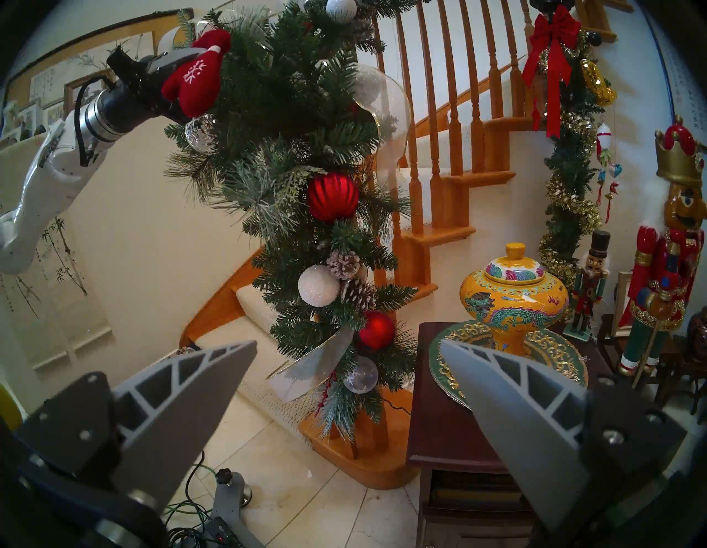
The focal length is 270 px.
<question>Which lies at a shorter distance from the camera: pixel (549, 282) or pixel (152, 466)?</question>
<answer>Pixel (152, 466)</answer>
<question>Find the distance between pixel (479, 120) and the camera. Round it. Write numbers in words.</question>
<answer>Ninety-two centimetres</answer>
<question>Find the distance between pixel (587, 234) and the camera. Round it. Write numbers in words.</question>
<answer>Eighty-three centimetres</answer>
